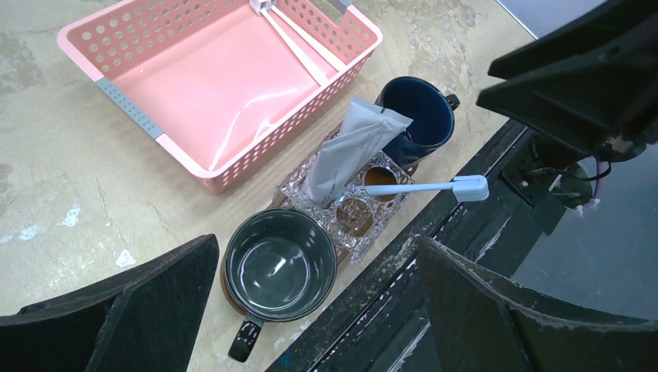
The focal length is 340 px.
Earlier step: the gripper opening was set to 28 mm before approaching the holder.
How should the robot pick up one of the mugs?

Grip it gently by its handle or rim and keep it upright so it doesn't tip or knock into the things beside it.

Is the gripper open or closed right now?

The gripper is open.

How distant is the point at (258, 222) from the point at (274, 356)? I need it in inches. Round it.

6

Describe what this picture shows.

Seen from above, a pink perforated basket with white sticklike items in it sits on a mottled pale surface beside two dark mugs and a shiny holder with a pale tube and a light blue toothbrush, while black gripper fingers show at the edges.

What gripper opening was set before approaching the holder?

The gripper opening was set to 28 mm.

